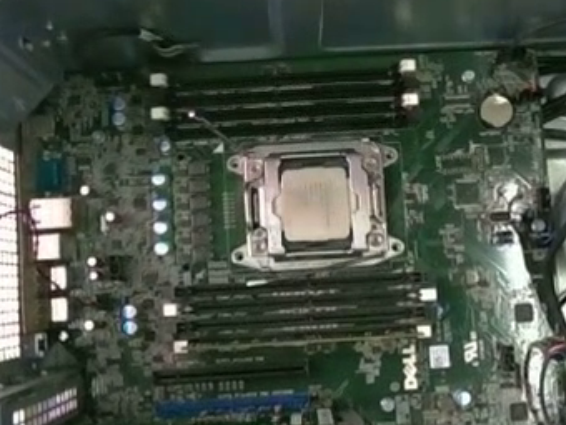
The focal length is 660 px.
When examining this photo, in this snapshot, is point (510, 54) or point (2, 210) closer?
point (2, 210)

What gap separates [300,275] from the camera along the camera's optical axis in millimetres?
393

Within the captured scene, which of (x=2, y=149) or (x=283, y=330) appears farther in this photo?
(x=283, y=330)

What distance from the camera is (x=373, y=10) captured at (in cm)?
34.8

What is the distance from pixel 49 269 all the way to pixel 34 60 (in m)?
0.12

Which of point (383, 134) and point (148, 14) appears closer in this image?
point (148, 14)

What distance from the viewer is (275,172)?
39.5 centimetres

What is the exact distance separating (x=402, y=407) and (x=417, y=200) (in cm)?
12.3

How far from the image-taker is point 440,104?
40.3 cm

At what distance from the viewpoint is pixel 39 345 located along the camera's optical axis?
0.37 m

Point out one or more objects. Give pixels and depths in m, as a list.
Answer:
- silver cpu cover [308, 155]: 0.395 m

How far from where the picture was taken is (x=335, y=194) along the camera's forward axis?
391 millimetres

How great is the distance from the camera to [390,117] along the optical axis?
400mm

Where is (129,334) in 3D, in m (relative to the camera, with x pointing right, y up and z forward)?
(-0.090, -0.072, 0.391)

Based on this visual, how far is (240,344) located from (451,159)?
16.9 cm

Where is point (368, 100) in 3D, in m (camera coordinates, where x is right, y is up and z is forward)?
(0.053, 0.067, 0.402)

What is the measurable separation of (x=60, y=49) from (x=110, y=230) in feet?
0.35

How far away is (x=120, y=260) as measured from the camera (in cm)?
39.7
